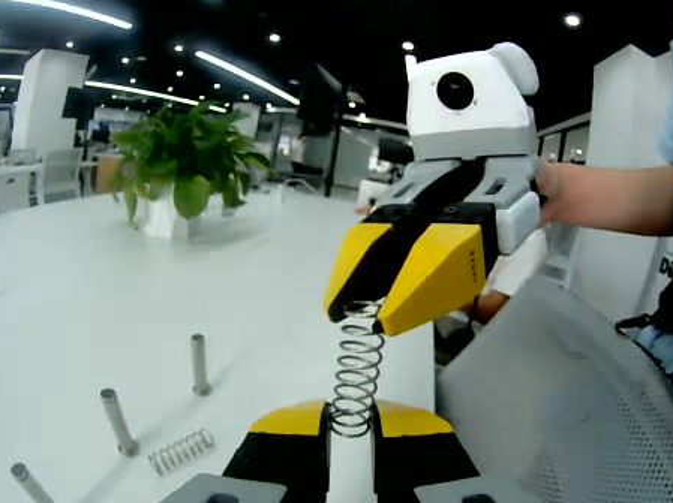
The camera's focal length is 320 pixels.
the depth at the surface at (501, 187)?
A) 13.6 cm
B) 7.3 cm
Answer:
A)
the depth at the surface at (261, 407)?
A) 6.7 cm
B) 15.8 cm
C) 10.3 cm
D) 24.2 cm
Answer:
D)
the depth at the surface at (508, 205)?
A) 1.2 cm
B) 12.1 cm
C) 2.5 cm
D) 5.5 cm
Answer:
B)
